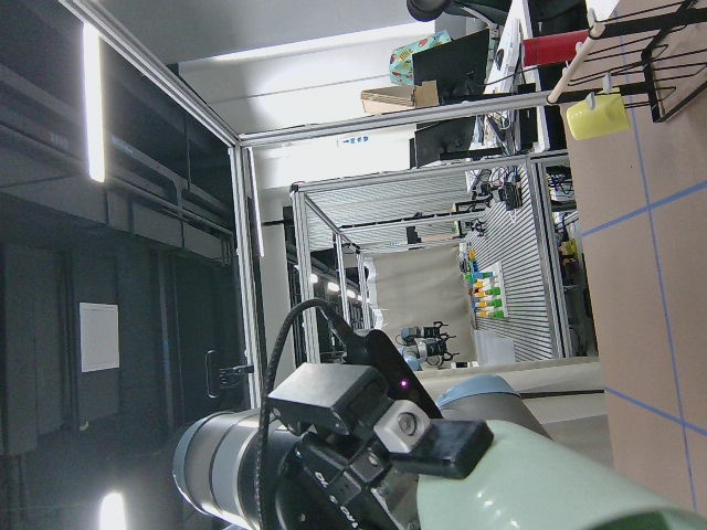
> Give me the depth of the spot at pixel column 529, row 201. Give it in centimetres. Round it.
197
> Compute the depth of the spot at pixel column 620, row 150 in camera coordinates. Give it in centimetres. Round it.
105
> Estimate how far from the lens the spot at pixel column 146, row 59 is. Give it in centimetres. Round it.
104
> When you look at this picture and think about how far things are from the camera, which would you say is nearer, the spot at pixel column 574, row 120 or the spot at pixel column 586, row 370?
spot at pixel column 574, row 120
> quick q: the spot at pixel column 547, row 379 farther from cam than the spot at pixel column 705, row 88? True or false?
true
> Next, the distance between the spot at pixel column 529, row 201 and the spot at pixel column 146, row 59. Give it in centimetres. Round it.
146
